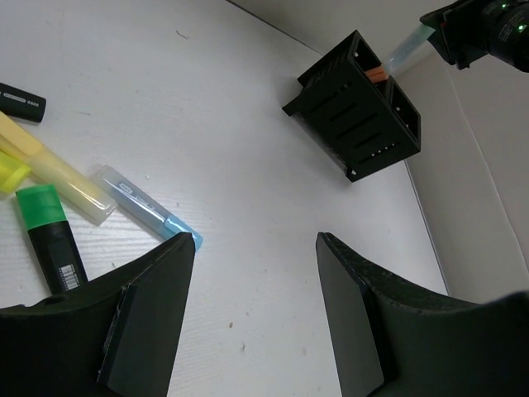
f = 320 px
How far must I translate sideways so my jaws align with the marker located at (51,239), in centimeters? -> Around 15.5 cm left.
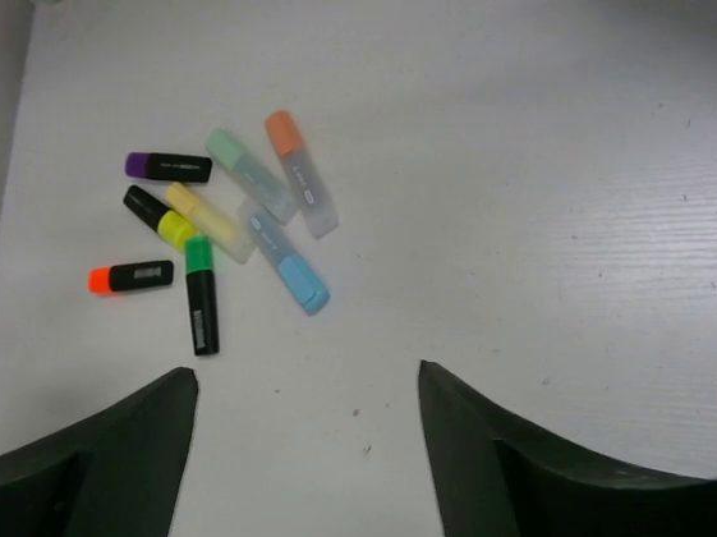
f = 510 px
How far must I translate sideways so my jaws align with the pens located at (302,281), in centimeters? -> Around 1.1 cm left.
